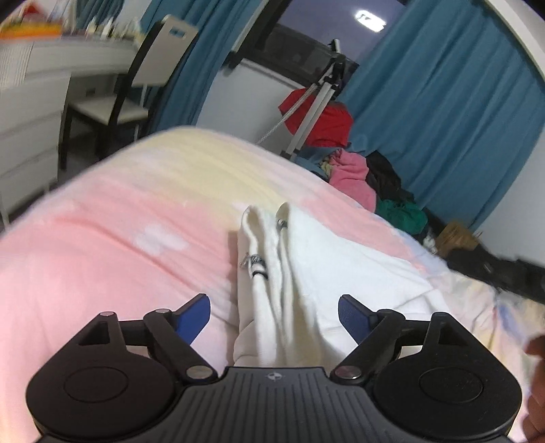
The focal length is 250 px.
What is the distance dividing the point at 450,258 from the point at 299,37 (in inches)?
70.42

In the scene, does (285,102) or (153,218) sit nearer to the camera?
(153,218)

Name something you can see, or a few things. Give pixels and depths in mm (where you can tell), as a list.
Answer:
- white dresser (30,113)
- white garment (272,273)
- chair (136,85): 917 mm

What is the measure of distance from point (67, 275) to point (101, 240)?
2.58 inches

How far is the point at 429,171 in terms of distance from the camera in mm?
1678

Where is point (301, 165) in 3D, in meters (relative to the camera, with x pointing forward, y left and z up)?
(1.484, -0.170, 0.426)

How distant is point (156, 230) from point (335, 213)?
0.419 metres

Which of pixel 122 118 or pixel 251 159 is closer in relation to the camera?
pixel 251 159

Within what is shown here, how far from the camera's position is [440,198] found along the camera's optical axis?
69.99 inches

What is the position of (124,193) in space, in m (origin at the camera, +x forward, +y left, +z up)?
(0.306, 0.203, 0.060)

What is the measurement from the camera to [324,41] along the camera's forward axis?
55.65 inches

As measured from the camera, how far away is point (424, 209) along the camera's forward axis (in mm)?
1834

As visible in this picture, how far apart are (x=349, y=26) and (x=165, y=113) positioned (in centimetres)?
148.5

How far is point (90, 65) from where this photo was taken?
0.725 meters

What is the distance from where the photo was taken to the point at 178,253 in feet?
0.953

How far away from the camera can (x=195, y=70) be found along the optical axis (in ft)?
4.660

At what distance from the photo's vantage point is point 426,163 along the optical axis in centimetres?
164.5

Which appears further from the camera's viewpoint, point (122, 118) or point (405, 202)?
point (405, 202)
